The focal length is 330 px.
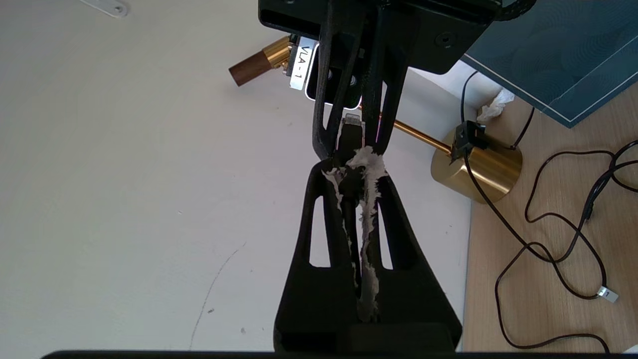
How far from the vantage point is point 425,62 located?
18.0 cm

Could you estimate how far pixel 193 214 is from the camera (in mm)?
465

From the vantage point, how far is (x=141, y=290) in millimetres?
406

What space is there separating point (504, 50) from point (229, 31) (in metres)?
0.478

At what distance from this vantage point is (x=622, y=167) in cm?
41.4

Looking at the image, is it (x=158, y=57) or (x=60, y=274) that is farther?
(x=158, y=57)

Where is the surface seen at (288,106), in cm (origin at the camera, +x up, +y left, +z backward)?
(14.2, 5.5, -60.0)

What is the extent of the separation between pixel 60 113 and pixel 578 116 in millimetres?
763

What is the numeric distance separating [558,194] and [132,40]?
0.720 m

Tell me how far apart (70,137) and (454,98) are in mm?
767

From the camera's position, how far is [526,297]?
0.458 metres

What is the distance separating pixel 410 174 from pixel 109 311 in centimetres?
52.2

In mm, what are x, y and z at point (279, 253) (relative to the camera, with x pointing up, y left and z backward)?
(-103, 59, -484)

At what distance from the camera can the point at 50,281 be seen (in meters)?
0.381

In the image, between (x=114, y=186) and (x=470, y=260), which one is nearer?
(x=114, y=186)

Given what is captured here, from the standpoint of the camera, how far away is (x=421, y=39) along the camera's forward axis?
0.540 feet

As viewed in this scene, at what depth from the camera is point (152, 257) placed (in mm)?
426

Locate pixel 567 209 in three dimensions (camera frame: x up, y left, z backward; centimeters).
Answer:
(-3.5, -35.2, -45.8)

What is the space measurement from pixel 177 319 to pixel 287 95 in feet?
1.340

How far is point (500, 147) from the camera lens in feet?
1.885

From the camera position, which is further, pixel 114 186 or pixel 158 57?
pixel 158 57
